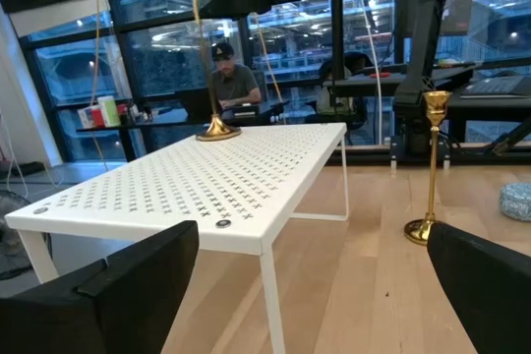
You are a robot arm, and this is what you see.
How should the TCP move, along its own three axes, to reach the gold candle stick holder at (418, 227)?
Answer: right 0.183 m / down 0.163 m / forward 0.307 m
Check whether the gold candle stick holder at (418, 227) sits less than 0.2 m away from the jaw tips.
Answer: no
